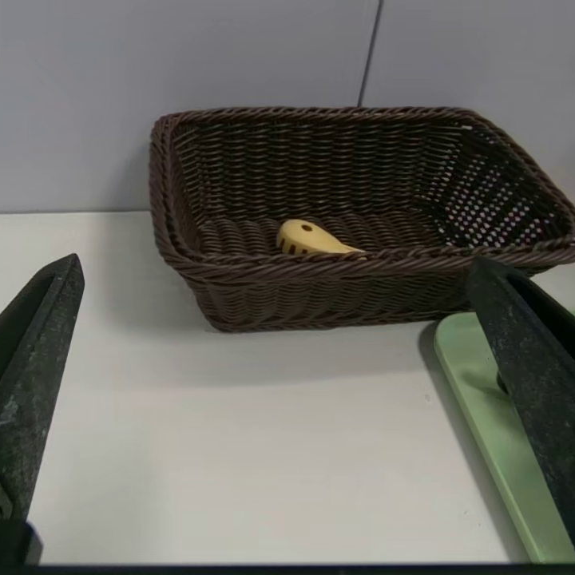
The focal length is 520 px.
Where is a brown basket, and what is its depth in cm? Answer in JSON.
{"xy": [360, 183], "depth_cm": 48.6}
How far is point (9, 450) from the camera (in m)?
0.08
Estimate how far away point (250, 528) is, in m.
0.30
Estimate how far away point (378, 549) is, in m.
0.29
